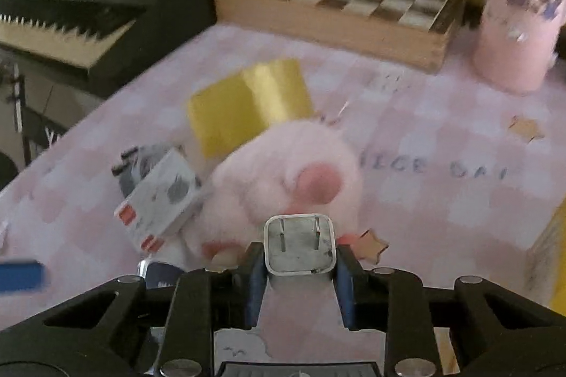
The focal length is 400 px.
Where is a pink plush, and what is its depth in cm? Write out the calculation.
Location: (298, 166)
Endpoints: (206, 198), (360, 174)
Apparent size = sqrt((360 - 206)^2 + (198 - 174)^2) = 156 px
Actual size ≈ 8.3 cm
Distance = focal length * actual size / apparent size = 400 * 8.3 / 156 = 21.3 cm
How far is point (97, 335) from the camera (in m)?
0.060
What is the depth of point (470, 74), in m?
0.390
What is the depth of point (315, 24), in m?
0.424
